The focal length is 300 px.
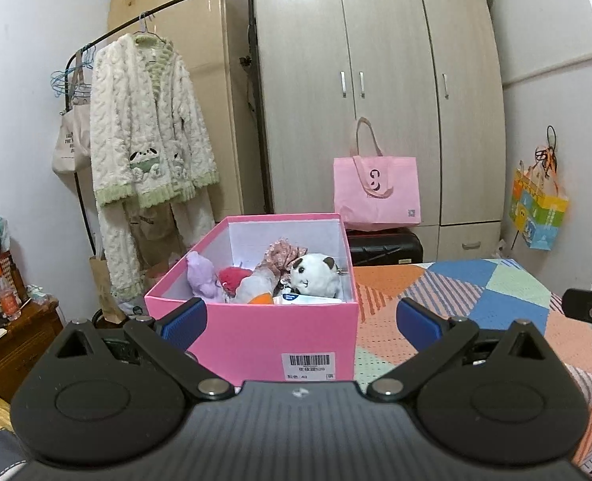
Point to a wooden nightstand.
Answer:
(13, 343)

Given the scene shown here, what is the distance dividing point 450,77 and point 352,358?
47.27 inches

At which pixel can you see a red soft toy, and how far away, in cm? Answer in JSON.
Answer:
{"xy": [231, 275], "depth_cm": 46.6}

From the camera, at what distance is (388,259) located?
1.00 metres

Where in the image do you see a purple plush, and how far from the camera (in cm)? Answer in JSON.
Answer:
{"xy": [201, 278], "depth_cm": 33.9}

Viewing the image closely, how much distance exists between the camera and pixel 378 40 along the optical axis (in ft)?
3.10

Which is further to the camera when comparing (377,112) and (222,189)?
(222,189)

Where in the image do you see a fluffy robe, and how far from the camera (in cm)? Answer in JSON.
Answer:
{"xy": [148, 129], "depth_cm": 87.4}

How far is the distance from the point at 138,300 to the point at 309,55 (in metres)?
1.24

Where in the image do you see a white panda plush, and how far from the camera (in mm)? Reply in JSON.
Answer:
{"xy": [317, 273], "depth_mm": 406}

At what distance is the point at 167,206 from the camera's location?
4.263ft

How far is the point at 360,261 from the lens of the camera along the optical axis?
1.01 meters

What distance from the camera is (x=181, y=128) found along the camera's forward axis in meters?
1.07

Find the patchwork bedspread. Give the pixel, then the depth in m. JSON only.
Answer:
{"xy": [473, 296], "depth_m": 0.406}

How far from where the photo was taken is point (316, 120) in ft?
3.54

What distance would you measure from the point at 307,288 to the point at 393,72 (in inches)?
39.32

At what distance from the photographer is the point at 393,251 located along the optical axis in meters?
0.99

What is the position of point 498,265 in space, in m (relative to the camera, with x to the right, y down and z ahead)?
(0.403, 0.052, 0.492)

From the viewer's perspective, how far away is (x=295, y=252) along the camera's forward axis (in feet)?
1.56

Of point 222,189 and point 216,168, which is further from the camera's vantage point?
point 222,189

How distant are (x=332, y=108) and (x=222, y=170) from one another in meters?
0.56

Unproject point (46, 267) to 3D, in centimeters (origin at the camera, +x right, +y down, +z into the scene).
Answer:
(-116.4, 13.7, 101.6)

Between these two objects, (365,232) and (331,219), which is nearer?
(331,219)
